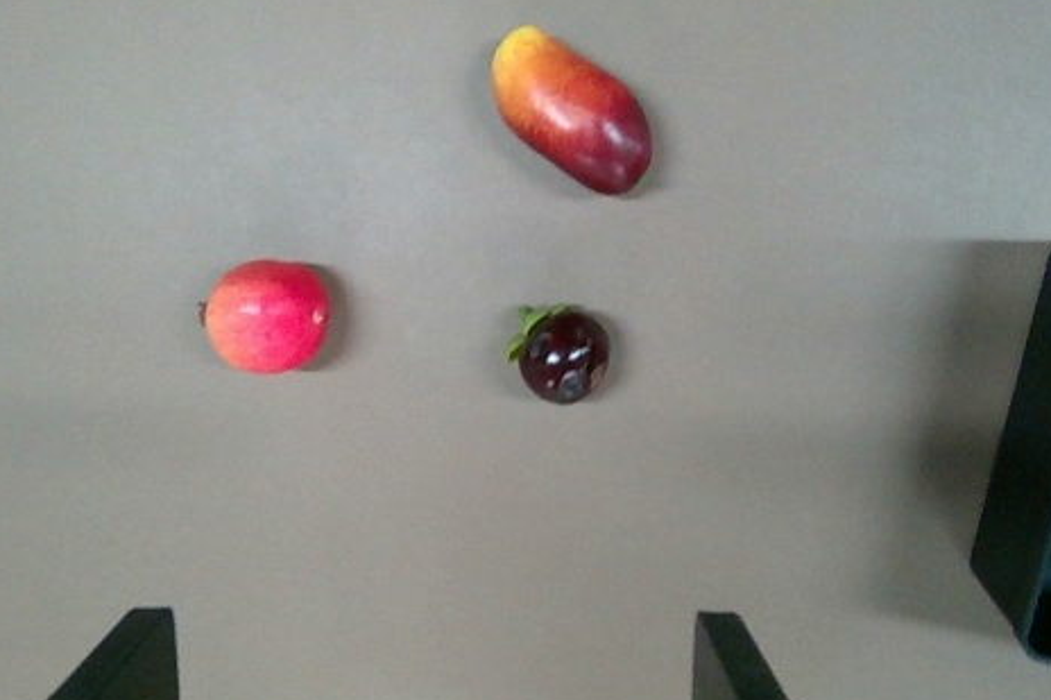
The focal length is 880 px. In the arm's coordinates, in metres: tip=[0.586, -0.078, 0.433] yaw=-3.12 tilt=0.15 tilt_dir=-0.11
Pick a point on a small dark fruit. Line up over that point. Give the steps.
Small dark fruit: pixel (560, 347)
Where the gripper would land: (568, 381)
Error right in the image ≈ -0.005 m
Error up in the image ≈ 0.021 m
Image right, in the arm's axes = (cos(yaw), sin(yaw)) = (cos(-3.12), sin(-3.12)) = (-1.000, -0.022)
Image up, in the arm's axes = (-sin(yaw), cos(yaw)) = (0.022, -1.000)
Move = error right · image right + error up · image up = -0.005 · (-1.000, -0.022) + 0.021 · (0.022, -1.000) = (0.005, -0.021) m
New position = tip + move = (0.586, -0.078) + (0.005, -0.021) = (0.591, -0.099) m
Distance to move = √(0.005² + (-0.021)²) = 0.022 m
Lined up before moving (within 0.02 m)? 0.022 ≥ 0.02, so no
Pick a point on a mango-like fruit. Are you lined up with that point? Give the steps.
Mango-like fruit: pixel (560, 100)
Where the gripper would land: (568, 381)
Error right in the image ≈ -0.001 m
Error up in the image ≈ 0.170 m
Image right, in the arm's axes = (cos(yaw), sin(yaw)) = (cos(-3.12), sin(-3.12)) = (-1.000, -0.022)
Image up, in the arm's axes = (-sin(yaw), cos(yaw)) = (0.022, -1.000)
Move = error right · image right + error up · image up = -0.001 · (-1.000, -0.022) + 0.170 · (0.022, -1.000) = (0.005, -0.170) m
New position = tip + move = (0.586, -0.078) + (0.005, -0.170) = (0.591, -0.248) m
Distance to move = √(0.005² + (-0.170)²) = 0.170 m
Lined up (within 0.02 m)? 0.170 ≥ 0.02, so no
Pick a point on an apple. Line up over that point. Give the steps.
Apple: pixel (268, 309)
Where the gripper would land: (568, 381)
Error right in the image ≈ -0.188 m
Error up in the image ≈ 0.048 m
Image right, in the arm's axes = (cos(yaw), sin(yaw)) = (cos(-3.12), sin(-3.12)) = (-1.000, -0.022)
Image up, in the arm's axes = (-sin(yaw), cos(yaw)) = (0.022, -1.000)
Move = error right · image right + error up · image up = -0.188 · (-1.000, -0.022) + 0.048 · (0.022, -1.000) = (0.189, -0.044) m
New position = tip + move = (0.586, -0.078) + (0.189, -0.044) = (0.775, -0.122) m
Distance to move = √(0.189² + (-0.044)²) = 0.194 m
Lined up before moving (within 0.02 m)? 0.194 ≥ 0.02, so no
